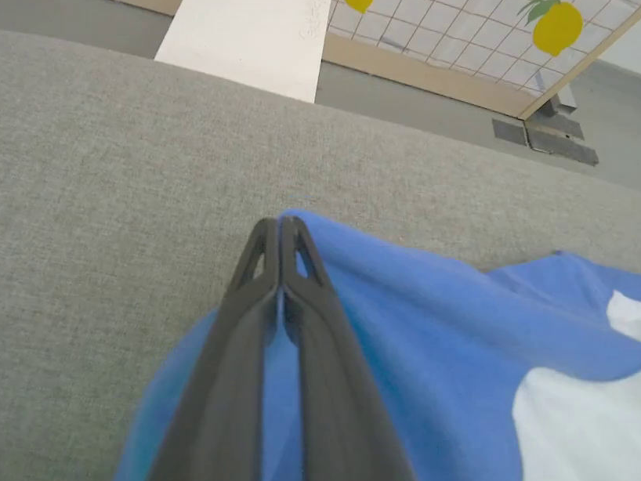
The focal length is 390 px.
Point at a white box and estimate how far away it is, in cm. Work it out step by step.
Position in the image: (247, 27)
Opposite edges: (179, 6), (322, 45)
Apparent span = √((322 - 179)² + (45 - 6)²) = 148 px
Physical span ≈ 22.2 cm
Depth = focal length · physical span / apparent span = 390 · 22.2 / 148 = 58.5 cm
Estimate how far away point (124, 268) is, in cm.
16.4
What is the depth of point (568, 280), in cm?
20.3
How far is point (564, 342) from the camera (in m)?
0.17
